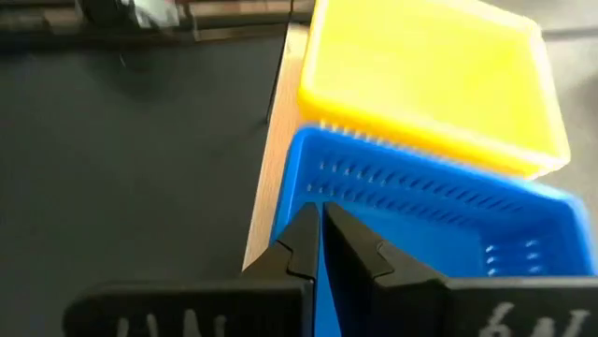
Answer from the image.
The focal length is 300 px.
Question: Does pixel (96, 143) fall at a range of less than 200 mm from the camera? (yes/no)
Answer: No

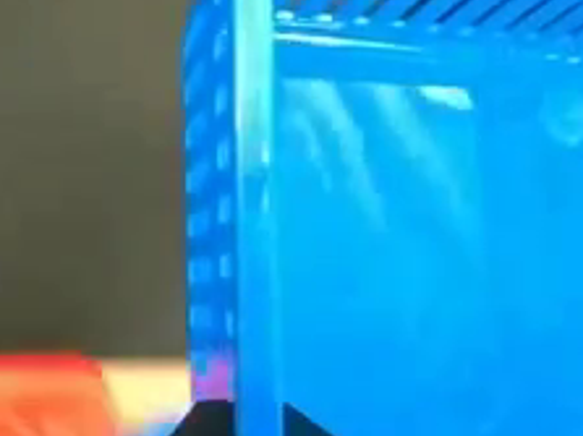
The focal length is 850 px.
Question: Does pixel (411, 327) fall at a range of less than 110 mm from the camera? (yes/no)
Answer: No

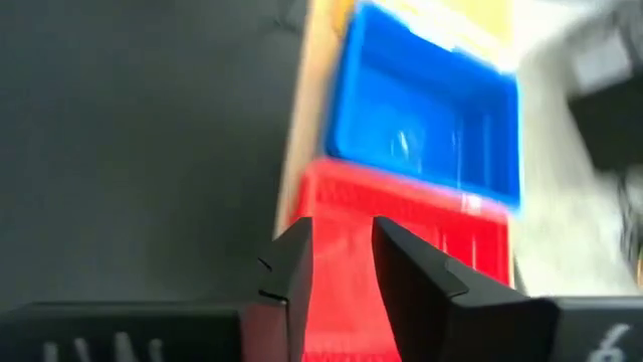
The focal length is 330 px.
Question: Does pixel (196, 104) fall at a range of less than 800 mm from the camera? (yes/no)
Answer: Yes

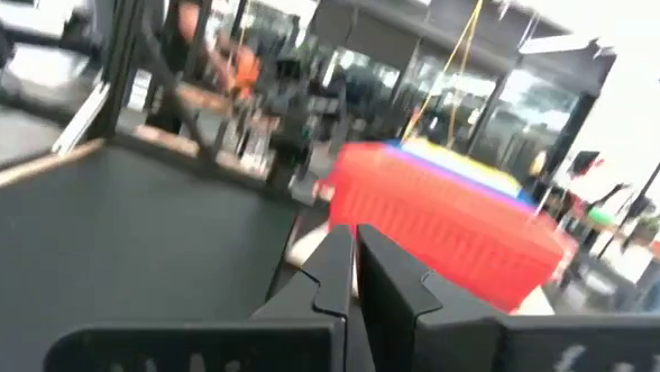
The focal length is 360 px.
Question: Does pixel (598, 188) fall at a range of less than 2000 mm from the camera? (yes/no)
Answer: No

